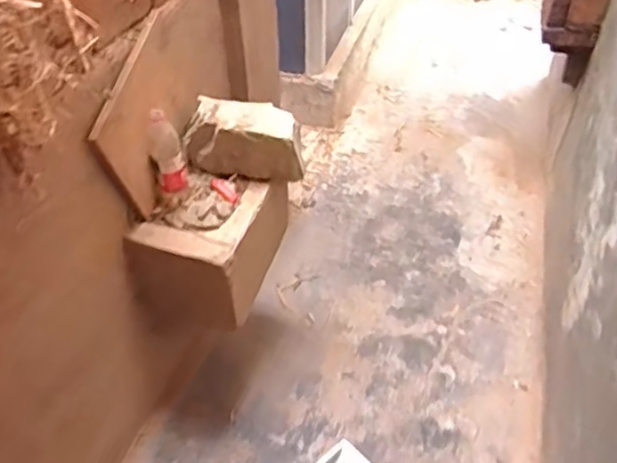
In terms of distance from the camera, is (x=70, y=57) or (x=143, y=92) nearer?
(x=70, y=57)

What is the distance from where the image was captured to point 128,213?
4.506 ft

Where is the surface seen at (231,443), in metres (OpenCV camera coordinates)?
(-0.208, 0.576, 1.667)

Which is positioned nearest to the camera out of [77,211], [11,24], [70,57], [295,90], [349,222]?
[11,24]

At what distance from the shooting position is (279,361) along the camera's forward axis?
1.90 m

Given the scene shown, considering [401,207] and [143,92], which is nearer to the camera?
[143,92]

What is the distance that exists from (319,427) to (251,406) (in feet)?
0.68

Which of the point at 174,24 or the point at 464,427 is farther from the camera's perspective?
the point at 464,427

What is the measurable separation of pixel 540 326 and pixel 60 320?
56.19 inches

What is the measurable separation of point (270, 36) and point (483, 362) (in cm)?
117.9

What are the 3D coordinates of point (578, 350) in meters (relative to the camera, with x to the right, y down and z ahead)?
(0.642, 0.283, 1.460)

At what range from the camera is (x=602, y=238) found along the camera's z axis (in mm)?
1425

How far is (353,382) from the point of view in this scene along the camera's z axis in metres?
1.82

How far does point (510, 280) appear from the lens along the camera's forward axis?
83.47 inches

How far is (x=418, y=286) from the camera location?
2.13 m

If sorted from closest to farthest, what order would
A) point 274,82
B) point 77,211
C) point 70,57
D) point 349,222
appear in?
1. point 70,57
2. point 77,211
3. point 274,82
4. point 349,222

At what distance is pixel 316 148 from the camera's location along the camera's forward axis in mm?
2769

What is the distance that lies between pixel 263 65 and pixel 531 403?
1260 mm

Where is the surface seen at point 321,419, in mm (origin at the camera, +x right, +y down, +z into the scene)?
(38, 530, 1729)

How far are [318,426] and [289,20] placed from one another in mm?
1752

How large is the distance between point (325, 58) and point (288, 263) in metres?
1.10

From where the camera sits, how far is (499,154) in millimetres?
2684

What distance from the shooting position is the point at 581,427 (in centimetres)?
130.0
